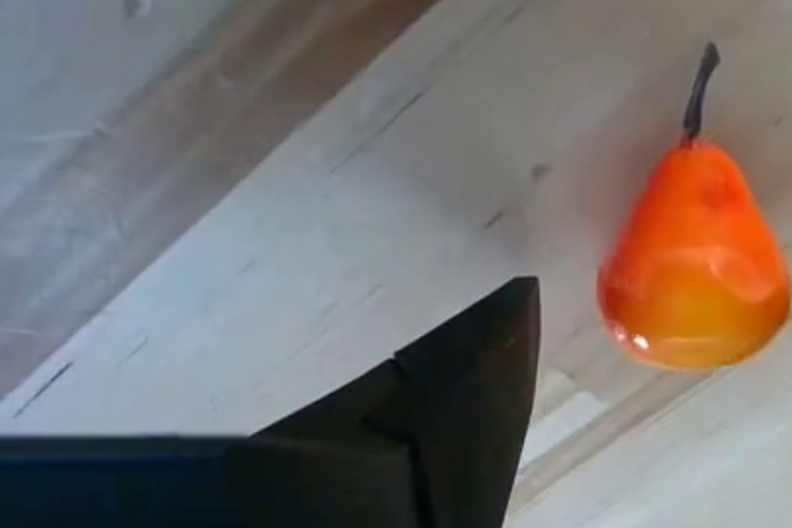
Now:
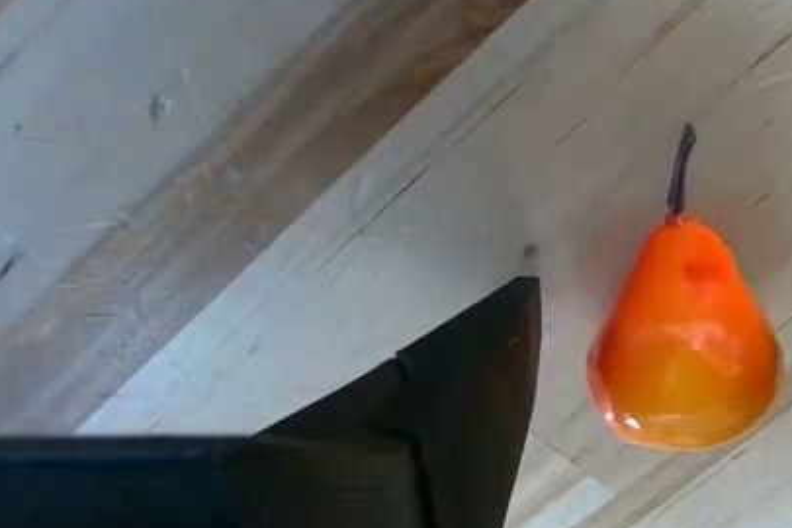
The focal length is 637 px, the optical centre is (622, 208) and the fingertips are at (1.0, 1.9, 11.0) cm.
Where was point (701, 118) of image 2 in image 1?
[723, 37]
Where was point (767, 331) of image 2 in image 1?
[778, 257]
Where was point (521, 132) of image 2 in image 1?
[536, 45]
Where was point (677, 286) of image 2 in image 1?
[691, 211]
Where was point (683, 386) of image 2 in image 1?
[693, 310]
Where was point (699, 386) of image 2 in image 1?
[709, 310]
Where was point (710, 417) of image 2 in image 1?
[720, 341]
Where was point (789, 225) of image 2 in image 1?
out of view
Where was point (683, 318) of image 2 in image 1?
[696, 243]
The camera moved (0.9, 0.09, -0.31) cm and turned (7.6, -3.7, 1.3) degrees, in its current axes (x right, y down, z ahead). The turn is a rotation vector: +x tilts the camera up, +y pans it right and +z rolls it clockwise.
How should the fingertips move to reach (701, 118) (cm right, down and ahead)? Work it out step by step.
Same point in image 1: (723, 37)
Lens distortion: small
With the camera's turn undone = (723, 37) rotated by (-7.6, 3.7, -1.3) degrees = (760, 121)
Shift in x = 760 - 701 = 59 px
Pixels from centre = 760 - 622 = 138 px
Depth = (focal length × move right - pixels from centre × move ahead) / shift = (637 × 0.9 - 138 × (-0.31)) / 59 = (573.3 - (-42.78)) / 59 = 616.08 / 59 = 10.4 cm
Right of the camera = (x - centre x) × depth / focal length = (701 - 622) × 10.4 / 637 = 1.3 cm
Down from the camera = (y - centre y) × depth / focal length = (118 - 208) × 10.4 / 637 = -1.5 cm
Offset = (right, down, depth) - fingertips = (1.3, -1.5, 10.4) - (1.0, 1.9, 11.0) = (0.3, -3.4, -0.6) cm
Between the fingers? no
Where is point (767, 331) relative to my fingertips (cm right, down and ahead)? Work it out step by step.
Same point in image 1: (778, 257)
Lens distortion: small
With the camera's turn undone = (778, 257) rotated by (-7.6, 3.7, -1.3) degrees = (828, 341)
Shift in x = 828 - 767 = 61 px
Pixels from centre = 828 - 622 = 206 px
Depth = (focal length × move right - pixels from centre × move ahead) / shift = (637 × 0.9 - 206 × (-0.31)) / 61 = (573.3 - (-63.86)) / 61 = 637.16 / 61 = 10.4 cm
Right of the camera = (x - centre x) × depth / focal length = (767 - 622) × 10.4 / 637 = 2.4 cm
Down from the camera = (y - centre y) × depth / focal length = (331 - 208) × 10.4 / 637 = 2.0 cm
Offset = (right, down, depth) - fingertips = (2.4, 2.0, 10.4) - (1.0, 1.9, 11.0) = (1.4, 0.1, -0.6) cm
Between the fingers? yes
